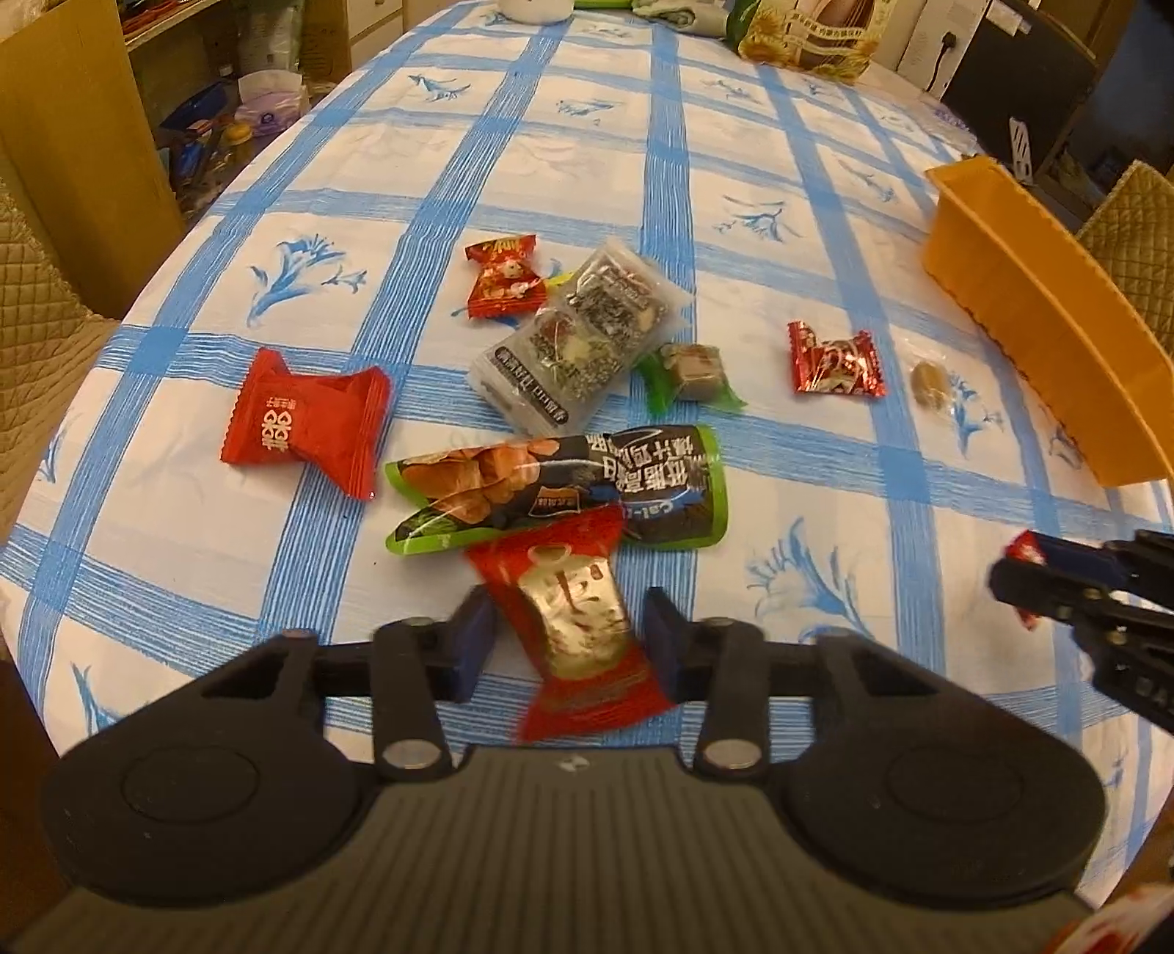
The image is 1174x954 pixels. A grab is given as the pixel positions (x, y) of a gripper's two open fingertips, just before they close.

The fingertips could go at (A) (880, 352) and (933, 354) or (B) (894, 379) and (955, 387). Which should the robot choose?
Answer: B

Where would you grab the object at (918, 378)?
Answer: [[900, 355], [957, 422]]

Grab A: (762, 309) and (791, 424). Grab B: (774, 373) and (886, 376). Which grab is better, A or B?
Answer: B

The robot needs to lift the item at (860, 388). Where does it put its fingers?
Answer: [[765, 370], [885, 368]]

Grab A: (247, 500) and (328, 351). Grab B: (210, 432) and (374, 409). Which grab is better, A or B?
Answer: A

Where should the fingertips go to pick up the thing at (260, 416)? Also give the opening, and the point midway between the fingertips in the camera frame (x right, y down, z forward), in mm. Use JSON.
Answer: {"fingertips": [[278, 507], [328, 372]], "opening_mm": 58, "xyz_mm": [-98, -11, 184]}

